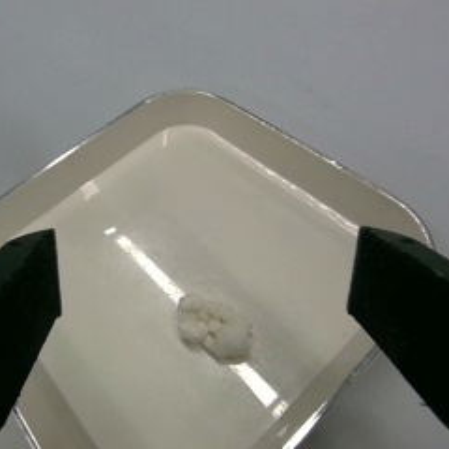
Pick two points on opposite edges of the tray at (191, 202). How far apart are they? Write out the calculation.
Physical size ≈ 15.2 cm
Opposite edges: (15, 412), (358, 177)
Apparent size = √((358 - 15)² + (412 - 177)²) = 416 px
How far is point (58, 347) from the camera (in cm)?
15.7
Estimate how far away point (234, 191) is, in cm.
18.8
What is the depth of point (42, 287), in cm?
8.9
